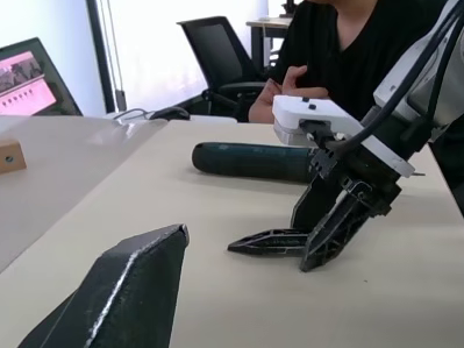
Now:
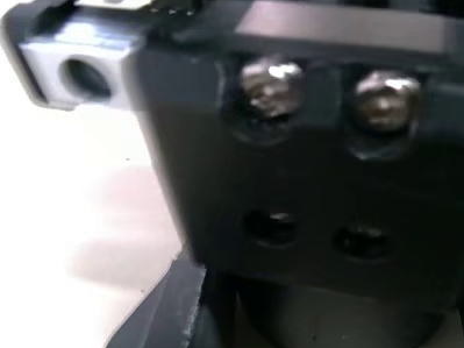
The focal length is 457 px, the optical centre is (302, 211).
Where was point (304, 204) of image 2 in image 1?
out of view
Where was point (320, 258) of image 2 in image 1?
out of view
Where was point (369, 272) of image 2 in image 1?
out of view
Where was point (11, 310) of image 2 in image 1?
out of view
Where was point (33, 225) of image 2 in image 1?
out of view
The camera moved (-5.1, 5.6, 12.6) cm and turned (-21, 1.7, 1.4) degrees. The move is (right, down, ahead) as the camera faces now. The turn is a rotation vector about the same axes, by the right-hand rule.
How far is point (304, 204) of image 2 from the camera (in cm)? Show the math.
Same point in image 1: out of view, so can't triangulate
Estimated depth ≈ 4.9 cm
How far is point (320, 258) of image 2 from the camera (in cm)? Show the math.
Same point in image 1: out of view, so can't triangulate
Estimated depth ≈ 5.3 cm
